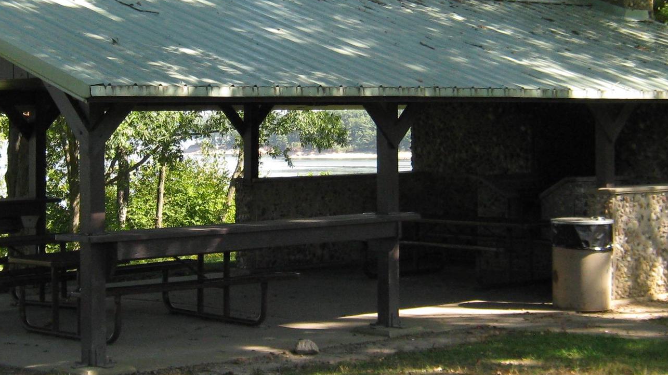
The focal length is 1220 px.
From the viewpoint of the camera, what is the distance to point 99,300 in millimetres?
8197

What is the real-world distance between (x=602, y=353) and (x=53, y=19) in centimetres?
458

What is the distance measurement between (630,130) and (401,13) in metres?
3.56

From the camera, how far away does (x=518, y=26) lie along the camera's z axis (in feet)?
43.7

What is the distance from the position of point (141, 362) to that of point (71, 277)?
13.8 ft

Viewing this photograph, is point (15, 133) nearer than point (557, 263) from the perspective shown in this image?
No

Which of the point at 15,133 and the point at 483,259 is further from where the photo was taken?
the point at 15,133

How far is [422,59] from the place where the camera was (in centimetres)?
1035

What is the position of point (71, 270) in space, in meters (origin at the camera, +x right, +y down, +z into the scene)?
(-2.69, 0.85, 12.48)

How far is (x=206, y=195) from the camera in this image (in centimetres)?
2815

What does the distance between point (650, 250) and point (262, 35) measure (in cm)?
455

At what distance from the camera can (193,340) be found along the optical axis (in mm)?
9439

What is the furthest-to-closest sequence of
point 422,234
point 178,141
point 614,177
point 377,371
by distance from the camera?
point 178,141, point 422,234, point 614,177, point 377,371

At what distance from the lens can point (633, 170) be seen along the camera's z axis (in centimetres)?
1436

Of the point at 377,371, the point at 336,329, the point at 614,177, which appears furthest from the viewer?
the point at 614,177

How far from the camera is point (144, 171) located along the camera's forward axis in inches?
1123

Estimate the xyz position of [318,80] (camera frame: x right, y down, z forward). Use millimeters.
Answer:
(-107, -750, 8573)

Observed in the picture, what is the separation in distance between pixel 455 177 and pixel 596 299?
377cm

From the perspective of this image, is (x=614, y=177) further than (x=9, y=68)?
Yes

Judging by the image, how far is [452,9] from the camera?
13280mm

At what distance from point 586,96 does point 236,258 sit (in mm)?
6640

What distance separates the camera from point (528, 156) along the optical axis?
46.2ft

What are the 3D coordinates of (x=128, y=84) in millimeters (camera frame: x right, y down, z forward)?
(-1249, -621, 7345)
